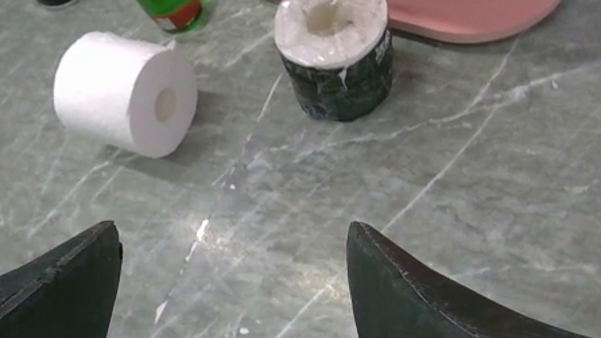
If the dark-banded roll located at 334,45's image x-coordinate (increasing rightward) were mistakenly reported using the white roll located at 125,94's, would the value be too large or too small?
too small
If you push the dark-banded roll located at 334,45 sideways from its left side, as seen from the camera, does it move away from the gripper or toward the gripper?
away from the gripper
